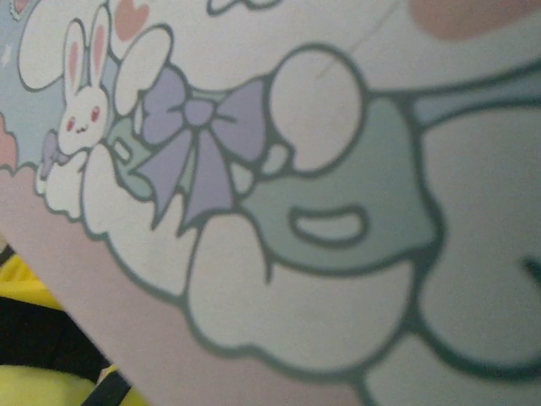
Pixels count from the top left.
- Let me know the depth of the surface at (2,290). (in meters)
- 0.140 metres
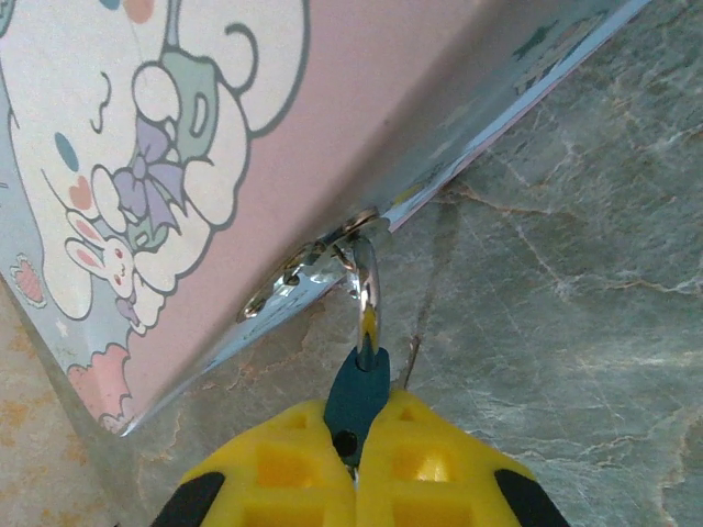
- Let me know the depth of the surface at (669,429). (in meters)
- 0.106 metres
